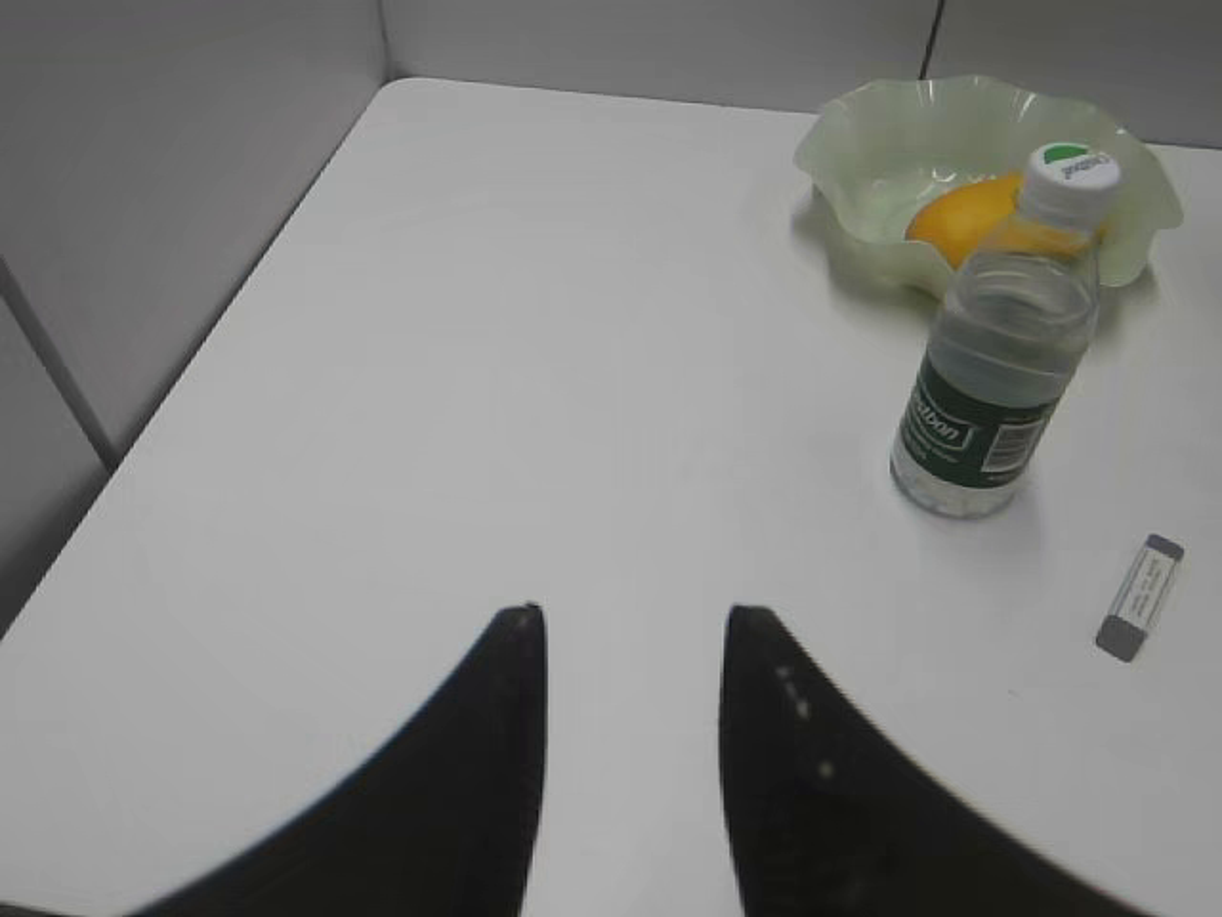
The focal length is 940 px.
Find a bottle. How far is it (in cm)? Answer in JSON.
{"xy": [1012, 333], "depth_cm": 36.5}
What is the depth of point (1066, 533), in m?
0.43
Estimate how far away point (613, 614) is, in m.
0.40
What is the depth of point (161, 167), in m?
0.46
